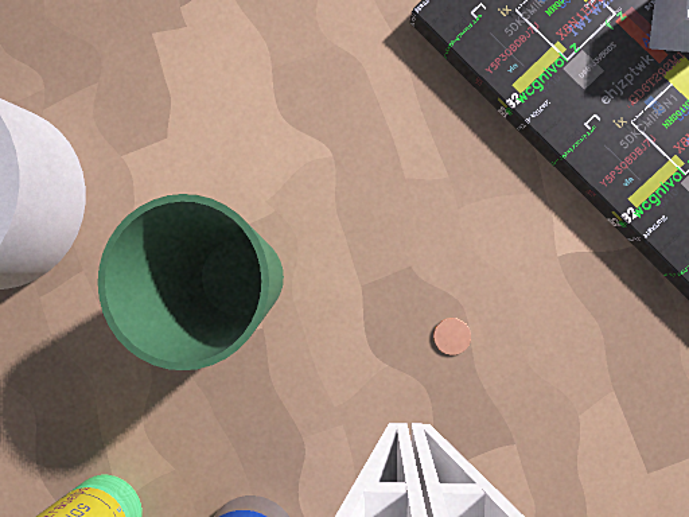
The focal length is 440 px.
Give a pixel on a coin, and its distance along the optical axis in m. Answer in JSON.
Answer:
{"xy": [452, 335], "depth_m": 0.240}

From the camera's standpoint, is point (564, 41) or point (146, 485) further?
point (146, 485)

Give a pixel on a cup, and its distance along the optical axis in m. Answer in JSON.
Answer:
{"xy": [186, 282], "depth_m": 0.233}

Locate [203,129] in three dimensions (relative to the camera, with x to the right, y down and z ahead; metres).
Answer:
(-0.080, -0.074, 0.254)

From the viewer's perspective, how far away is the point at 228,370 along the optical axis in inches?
9.85

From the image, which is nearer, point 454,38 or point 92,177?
point 454,38

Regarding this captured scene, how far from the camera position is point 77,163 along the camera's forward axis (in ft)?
0.841

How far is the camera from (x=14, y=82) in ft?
0.861

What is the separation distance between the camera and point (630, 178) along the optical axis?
22.5 cm

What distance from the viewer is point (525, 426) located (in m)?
0.238

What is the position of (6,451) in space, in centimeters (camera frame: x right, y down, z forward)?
(-19.7, 11.3, 25.9)

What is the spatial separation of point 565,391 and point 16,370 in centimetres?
31.0

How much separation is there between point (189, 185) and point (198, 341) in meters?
0.099

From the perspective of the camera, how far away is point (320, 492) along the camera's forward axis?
245 millimetres

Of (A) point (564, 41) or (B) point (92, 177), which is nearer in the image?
(A) point (564, 41)

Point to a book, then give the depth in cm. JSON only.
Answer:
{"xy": [586, 104], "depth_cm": 22.7}

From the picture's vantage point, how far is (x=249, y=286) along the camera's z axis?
246mm

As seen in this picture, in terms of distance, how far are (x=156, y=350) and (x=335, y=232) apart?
0.365 feet

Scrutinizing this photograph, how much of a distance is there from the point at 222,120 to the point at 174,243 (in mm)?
83

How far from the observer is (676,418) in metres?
0.233
